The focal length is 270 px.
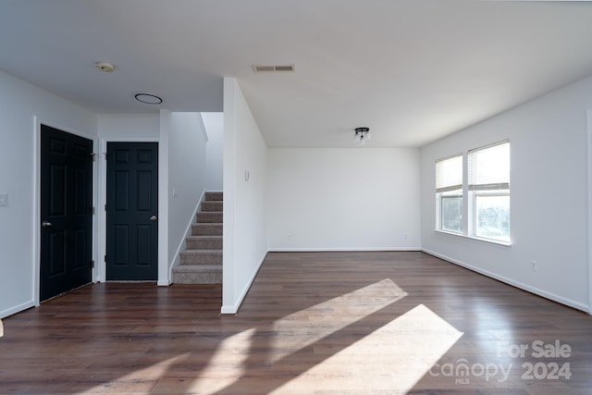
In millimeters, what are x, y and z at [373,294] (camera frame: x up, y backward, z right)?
(-1241, -3420, 987)

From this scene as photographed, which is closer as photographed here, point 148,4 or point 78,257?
point 148,4

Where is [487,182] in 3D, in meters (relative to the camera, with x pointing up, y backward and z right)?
(0.24, -4.33, 3.09)

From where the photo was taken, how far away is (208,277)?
398 centimetres

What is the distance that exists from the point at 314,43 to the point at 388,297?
2.92 meters

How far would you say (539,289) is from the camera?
3.35 m

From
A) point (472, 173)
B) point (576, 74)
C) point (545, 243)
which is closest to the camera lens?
point (576, 74)

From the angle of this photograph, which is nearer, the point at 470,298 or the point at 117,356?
the point at 117,356

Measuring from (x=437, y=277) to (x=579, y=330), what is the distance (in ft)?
5.97

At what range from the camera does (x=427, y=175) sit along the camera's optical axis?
6098 millimetres

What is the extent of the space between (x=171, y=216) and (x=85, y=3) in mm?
2783

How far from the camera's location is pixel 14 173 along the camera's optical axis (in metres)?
2.85

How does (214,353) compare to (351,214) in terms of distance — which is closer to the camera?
(214,353)

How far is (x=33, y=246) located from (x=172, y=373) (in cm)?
249

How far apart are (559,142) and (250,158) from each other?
12.5ft

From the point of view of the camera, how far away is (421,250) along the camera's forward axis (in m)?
6.39

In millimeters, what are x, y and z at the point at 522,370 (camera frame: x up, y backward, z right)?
(-1221, -1890, 1596)

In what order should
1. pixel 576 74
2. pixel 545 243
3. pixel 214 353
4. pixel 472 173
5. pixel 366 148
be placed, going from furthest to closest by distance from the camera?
pixel 366 148 → pixel 472 173 → pixel 545 243 → pixel 576 74 → pixel 214 353

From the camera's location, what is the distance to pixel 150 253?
13.2 ft

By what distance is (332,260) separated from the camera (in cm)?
545

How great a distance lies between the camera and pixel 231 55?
7.79 ft

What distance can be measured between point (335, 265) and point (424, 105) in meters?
3.06

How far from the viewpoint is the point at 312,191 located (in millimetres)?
6434
